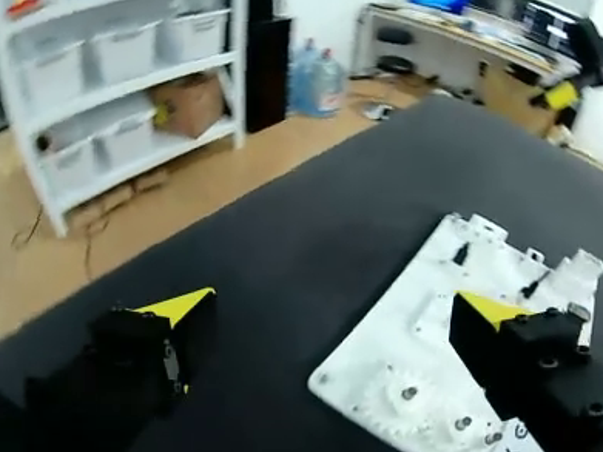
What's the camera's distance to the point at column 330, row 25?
The point at column 330, row 25 sits about 86.4 inches away.

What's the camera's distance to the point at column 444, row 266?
The point at column 444, row 266 sits about 13.9 inches away.

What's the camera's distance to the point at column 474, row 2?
The point at column 474, row 2 sits about 87.9 inches away.

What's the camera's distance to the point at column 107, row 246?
The point at column 107, row 246 sits about 47.1 inches away.

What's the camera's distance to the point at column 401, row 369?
The point at column 401, row 369 sits about 10.3 inches away.

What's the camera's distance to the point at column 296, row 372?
The point at column 296, row 372 sits about 10.6 inches away.

